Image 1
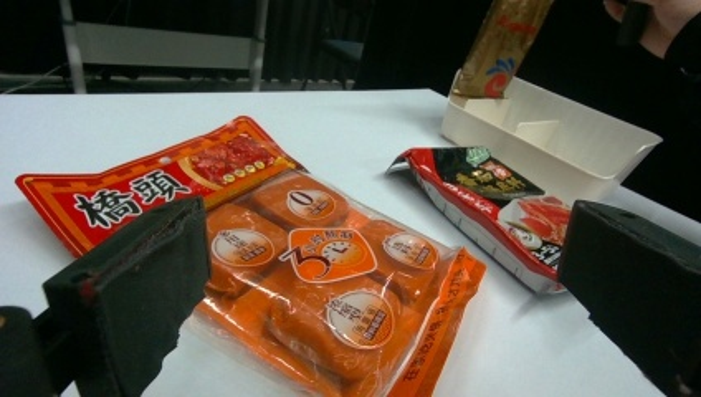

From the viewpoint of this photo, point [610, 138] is 463 millimeters away.
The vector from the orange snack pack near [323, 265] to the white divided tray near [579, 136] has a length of 449 millimeters.
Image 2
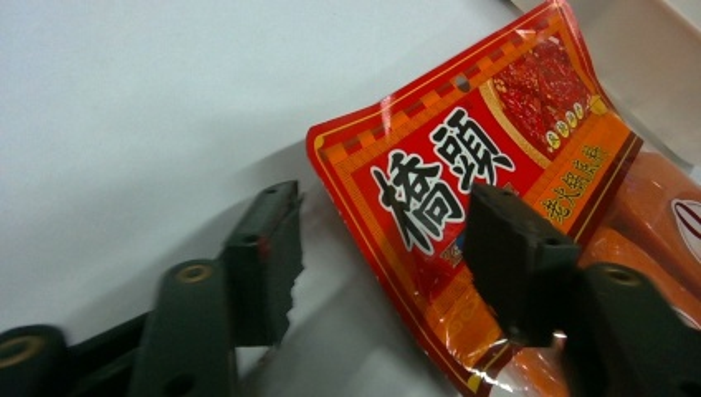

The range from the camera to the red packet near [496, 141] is 143 millimeters.
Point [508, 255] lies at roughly 76 millimeters from the camera.
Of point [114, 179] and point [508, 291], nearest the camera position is point [508, 291].
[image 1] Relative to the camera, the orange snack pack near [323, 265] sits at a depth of 210 millimeters.
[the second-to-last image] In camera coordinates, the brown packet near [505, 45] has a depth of 450 millimeters.
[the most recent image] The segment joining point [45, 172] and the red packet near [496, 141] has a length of 148 millimeters.
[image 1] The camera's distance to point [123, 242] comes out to 65 millimeters.
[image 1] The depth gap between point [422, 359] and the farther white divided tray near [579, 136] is 315 millimeters.
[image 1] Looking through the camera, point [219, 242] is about 207 millimeters away.
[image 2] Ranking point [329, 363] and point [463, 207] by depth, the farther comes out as point [463, 207].
